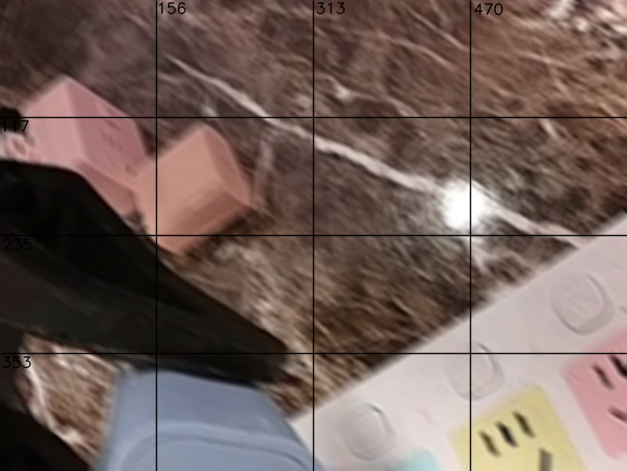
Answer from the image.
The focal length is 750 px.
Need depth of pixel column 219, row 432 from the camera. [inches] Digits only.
3.5

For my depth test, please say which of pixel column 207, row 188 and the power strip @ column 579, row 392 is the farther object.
pixel column 207, row 188

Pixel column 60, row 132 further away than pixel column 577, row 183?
yes

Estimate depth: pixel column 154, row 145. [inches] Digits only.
14.8

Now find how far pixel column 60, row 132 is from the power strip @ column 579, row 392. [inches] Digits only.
9.3

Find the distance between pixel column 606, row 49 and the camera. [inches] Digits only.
11.2

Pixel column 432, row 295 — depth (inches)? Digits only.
11.3

